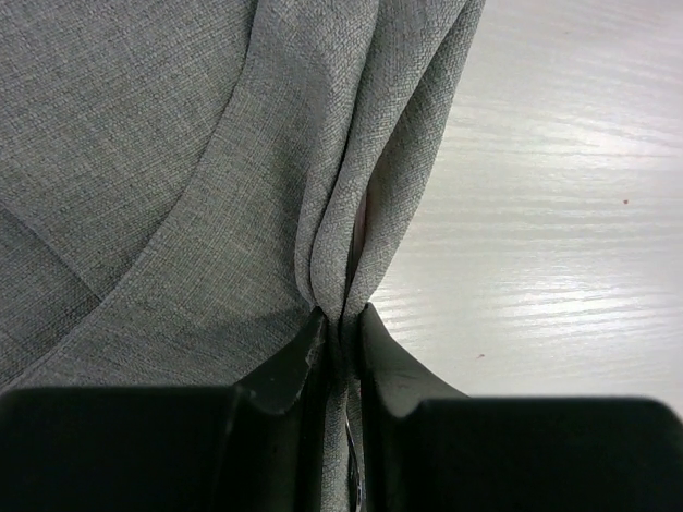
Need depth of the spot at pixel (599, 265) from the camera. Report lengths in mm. 191
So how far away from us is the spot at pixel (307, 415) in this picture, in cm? 7.3
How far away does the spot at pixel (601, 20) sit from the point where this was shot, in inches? 6.6
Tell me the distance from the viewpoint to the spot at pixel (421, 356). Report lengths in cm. 17.0
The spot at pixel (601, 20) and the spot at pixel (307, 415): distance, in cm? 18.9
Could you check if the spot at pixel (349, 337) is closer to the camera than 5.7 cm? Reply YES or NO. NO
